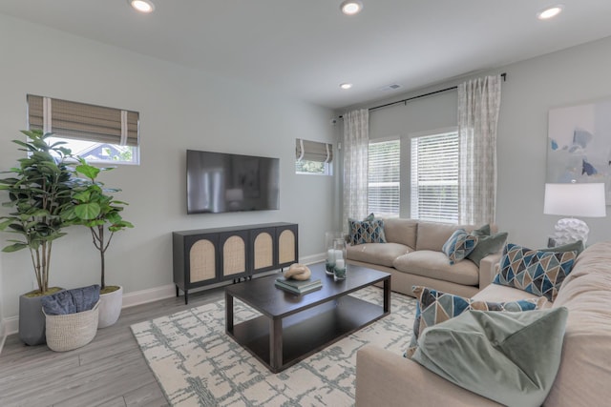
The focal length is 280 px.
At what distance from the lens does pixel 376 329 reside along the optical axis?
2523 millimetres

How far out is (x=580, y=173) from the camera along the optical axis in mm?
3016

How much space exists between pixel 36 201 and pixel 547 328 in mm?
3388

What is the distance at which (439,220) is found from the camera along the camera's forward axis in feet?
13.6

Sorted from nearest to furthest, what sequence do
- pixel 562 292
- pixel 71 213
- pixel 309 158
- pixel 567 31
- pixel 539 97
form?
1. pixel 562 292
2. pixel 71 213
3. pixel 567 31
4. pixel 539 97
5. pixel 309 158

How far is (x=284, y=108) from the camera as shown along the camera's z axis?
448 centimetres

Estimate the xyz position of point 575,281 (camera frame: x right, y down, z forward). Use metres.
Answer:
(1.33, 0.39, 1.41)

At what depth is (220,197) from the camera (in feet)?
12.1

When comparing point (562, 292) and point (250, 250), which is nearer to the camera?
point (562, 292)

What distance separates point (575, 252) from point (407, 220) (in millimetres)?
2136

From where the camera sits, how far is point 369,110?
4852 millimetres

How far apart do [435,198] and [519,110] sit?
4.76 feet

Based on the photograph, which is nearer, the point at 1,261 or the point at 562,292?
the point at 562,292

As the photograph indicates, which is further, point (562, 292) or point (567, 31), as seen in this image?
point (567, 31)

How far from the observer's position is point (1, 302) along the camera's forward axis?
246cm

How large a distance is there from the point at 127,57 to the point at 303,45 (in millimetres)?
1894

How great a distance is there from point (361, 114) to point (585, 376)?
4.59 m

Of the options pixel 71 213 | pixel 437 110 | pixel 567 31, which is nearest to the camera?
pixel 71 213

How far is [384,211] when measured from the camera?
476cm

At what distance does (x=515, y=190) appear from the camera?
136 inches

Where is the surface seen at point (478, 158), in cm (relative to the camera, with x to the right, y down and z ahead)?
(221, -57, 364)

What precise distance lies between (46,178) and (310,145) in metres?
3.49

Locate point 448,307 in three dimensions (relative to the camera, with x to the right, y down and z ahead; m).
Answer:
(0.55, 0.40, 1.11)
